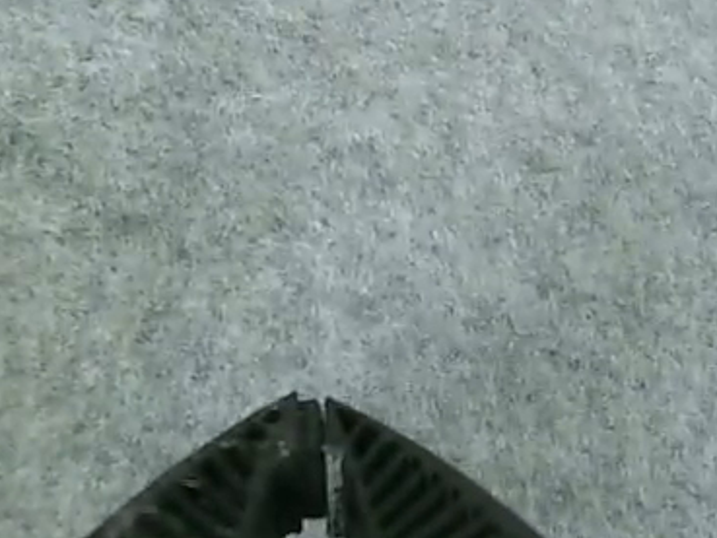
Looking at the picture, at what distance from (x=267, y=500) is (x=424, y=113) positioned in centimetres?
14.4

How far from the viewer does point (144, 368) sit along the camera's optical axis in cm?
18.8

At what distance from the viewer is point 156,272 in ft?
0.645

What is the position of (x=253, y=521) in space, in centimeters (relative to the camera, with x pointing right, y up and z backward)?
(-1.3, -3.0, -10.5)

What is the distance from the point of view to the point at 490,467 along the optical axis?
199 mm

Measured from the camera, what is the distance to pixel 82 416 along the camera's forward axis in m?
0.181

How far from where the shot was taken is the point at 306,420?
12.7 cm

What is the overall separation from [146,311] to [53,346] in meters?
0.020

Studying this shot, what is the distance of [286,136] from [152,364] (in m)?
0.066

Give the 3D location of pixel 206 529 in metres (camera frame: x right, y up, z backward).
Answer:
(-0.018, -0.031, -0.103)

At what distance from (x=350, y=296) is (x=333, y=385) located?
0.88 inches

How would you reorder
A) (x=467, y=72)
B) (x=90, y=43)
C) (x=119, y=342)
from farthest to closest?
(x=467, y=72)
(x=90, y=43)
(x=119, y=342)

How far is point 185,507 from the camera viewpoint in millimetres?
106

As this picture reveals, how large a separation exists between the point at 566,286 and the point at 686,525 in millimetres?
64

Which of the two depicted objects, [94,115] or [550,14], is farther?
[550,14]

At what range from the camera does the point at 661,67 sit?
26.3 cm

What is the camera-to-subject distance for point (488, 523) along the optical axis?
10.4 centimetres

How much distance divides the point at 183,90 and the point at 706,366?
14.9cm

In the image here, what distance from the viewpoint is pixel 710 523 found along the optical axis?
0.683ft

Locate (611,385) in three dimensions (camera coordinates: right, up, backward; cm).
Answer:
(6.3, -2.9, -21.6)

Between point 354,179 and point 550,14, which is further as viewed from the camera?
point 550,14

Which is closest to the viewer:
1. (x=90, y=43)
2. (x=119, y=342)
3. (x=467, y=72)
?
(x=119, y=342)

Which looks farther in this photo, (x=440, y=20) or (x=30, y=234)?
(x=440, y=20)
